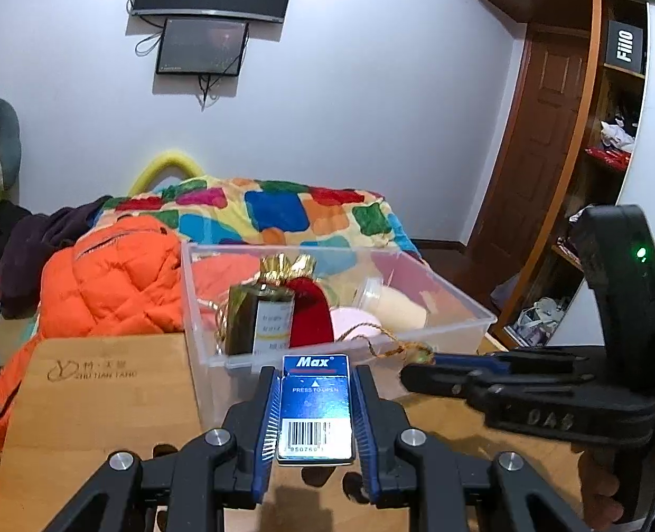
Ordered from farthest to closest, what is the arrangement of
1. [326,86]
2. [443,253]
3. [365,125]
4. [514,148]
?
[443,253], [514,148], [365,125], [326,86]

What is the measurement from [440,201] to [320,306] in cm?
227.3

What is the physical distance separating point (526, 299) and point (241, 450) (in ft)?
5.590

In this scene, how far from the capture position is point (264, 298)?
0.579 ft

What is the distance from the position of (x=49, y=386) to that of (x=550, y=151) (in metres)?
2.409

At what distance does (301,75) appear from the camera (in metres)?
1.462

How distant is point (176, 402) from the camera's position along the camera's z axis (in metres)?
0.203

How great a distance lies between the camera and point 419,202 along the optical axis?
7.221ft

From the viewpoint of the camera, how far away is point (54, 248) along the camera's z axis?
580 millimetres

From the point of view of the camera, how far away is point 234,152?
155.3 centimetres

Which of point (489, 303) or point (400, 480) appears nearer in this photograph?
point (400, 480)

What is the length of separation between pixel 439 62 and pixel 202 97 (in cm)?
142.2

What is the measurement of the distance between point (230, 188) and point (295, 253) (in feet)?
2.096

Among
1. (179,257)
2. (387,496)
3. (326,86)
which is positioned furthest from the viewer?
(326,86)

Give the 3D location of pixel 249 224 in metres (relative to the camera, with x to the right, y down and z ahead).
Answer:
(-0.197, -0.108, 0.800)

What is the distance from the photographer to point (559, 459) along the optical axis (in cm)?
20.3

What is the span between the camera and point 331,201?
2.885ft

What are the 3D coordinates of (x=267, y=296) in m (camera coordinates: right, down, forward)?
(-0.033, 0.017, 0.178)

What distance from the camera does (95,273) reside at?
311 millimetres

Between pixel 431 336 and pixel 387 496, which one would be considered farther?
pixel 431 336

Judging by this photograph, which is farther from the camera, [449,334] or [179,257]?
[179,257]

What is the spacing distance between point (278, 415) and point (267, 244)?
69.8 centimetres

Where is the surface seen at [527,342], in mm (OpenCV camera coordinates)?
(1005, 360, 1362)
